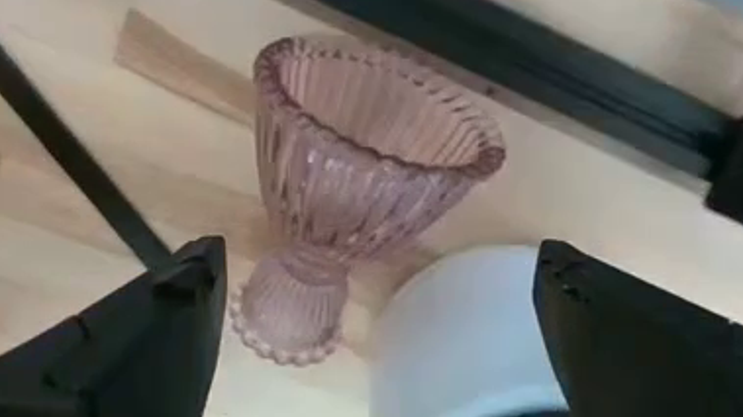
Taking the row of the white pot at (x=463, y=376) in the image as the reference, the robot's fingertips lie above it.
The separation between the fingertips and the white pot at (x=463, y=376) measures 86 millimetres.
